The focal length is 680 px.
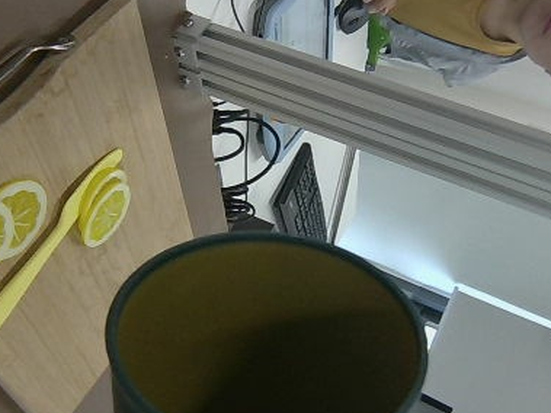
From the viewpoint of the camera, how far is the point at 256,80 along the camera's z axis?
22.49 inches

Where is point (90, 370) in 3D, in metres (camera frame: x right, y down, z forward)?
(-0.174, 0.155, 0.647)

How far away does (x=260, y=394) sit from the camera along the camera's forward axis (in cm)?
21.6

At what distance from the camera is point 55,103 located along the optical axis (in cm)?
46.8

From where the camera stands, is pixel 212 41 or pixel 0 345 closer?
pixel 0 345

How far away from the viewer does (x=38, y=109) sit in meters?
0.454

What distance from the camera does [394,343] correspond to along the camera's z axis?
0.585 feet

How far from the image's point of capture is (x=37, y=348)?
552 mm

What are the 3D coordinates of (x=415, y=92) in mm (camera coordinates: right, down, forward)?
(109, -89, 523)

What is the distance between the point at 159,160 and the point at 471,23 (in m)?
1.039

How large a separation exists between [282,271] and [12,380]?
415 millimetres

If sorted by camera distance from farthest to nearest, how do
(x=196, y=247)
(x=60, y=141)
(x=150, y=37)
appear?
1. (x=150, y=37)
2. (x=60, y=141)
3. (x=196, y=247)

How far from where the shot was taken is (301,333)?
20.4 cm

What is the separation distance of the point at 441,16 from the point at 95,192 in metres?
1.138

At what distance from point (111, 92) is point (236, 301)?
35.3 cm

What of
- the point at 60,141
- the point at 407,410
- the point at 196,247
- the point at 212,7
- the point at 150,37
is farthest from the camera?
the point at 212,7

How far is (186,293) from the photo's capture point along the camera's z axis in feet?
0.644

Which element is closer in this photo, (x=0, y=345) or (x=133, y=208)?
(x=0, y=345)

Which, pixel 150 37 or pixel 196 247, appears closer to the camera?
pixel 196 247

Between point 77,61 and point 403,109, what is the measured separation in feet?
0.790

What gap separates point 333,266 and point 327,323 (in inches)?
0.73

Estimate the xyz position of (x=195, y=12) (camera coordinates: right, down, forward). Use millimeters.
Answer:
(-95, -231, 809)

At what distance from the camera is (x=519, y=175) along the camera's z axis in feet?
1.640
